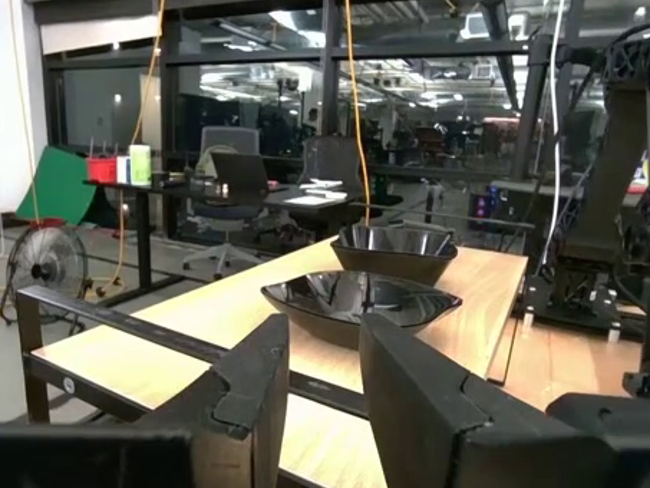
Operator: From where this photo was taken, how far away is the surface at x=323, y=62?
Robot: 3.58 metres
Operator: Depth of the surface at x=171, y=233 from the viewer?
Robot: 3.92 metres
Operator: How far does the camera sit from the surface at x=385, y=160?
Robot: 3.90 metres
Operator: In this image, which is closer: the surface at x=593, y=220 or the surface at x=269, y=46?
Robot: the surface at x=593, y=220
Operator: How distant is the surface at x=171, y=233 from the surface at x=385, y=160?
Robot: 1.91 metres
